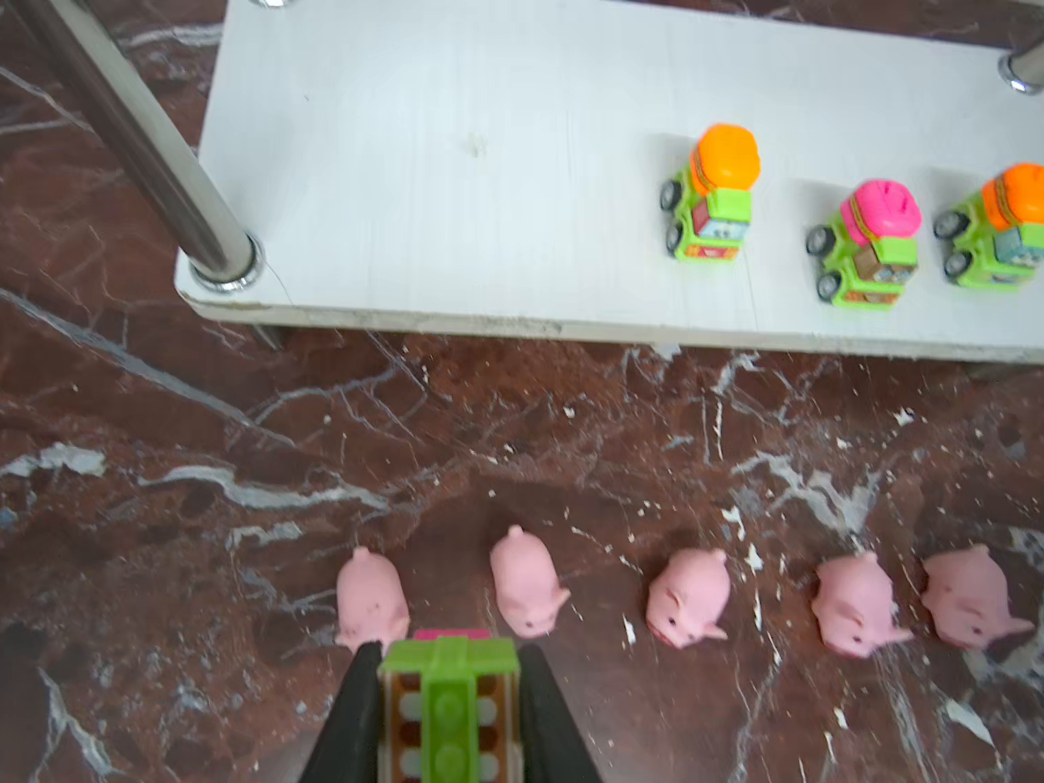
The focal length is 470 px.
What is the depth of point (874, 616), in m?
0.233
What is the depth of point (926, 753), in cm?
24.2
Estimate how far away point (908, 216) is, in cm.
20.7
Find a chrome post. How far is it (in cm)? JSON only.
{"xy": [125, 113], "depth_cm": 12.3}
